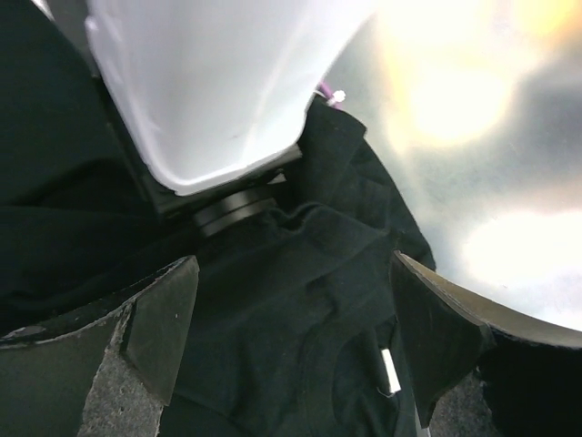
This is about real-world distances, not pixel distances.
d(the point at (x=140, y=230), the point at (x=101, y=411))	17.7 centimeters
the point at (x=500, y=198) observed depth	32.7 centimeters
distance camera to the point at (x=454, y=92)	32.7 centimeters
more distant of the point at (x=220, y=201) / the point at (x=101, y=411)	the point at (x=220, y=201)
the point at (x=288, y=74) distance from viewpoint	8.4 centimeters
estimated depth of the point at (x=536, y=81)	34.5 centimeters
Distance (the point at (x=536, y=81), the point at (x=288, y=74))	36.7 centimeters
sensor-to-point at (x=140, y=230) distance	23.8 centimeters
